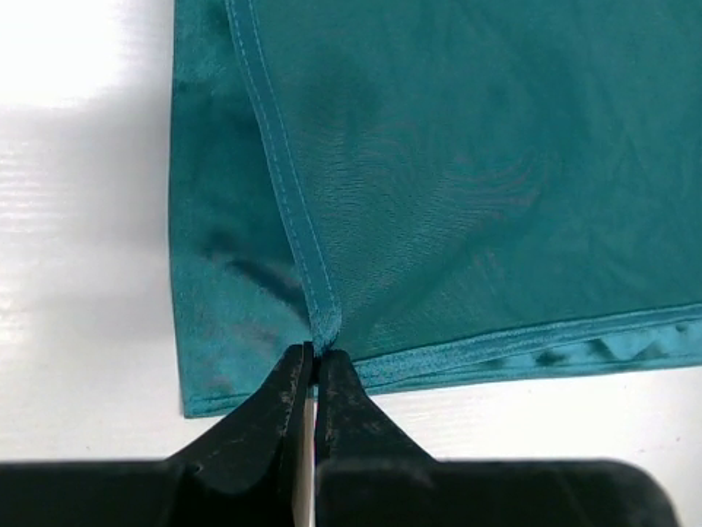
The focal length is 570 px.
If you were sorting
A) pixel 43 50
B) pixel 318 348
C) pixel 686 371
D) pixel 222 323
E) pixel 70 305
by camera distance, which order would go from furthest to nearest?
pixel 686 371 → pixel 222 323 → pixel 70 305 → pixel 43 50 → pixel 318 348

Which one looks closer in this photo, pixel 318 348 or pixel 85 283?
pixel 318 348

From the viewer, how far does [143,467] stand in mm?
33

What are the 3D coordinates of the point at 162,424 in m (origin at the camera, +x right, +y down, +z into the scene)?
(-0.075, 0.064, 0.221)

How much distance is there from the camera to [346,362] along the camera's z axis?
0.126 meters

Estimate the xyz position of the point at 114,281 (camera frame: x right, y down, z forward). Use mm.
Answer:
(-85, 6, 202)

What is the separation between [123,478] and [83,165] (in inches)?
7.13

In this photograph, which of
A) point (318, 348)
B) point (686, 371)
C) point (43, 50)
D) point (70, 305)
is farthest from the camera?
point (686, 371)

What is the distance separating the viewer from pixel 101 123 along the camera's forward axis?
189mm

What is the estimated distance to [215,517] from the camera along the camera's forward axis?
0.043 meters

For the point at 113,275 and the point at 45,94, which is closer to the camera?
the point at 45,94

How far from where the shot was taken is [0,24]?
0.567ft

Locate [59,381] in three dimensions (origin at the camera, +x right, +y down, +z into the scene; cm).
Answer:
(-10.6, 4.3, 20.3)

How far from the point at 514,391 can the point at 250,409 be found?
21.9 centimetres

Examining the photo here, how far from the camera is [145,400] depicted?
8.53 inches

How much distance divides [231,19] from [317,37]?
0.031 meters

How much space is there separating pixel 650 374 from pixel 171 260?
0.273 m

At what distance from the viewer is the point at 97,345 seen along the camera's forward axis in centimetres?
20.5

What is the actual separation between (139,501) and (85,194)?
0.599 feet

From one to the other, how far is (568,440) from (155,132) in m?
0.264

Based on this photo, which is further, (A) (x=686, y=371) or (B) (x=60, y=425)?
(A) (x=686, y=371)

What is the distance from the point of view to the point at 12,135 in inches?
7.10

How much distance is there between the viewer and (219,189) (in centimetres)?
21.2
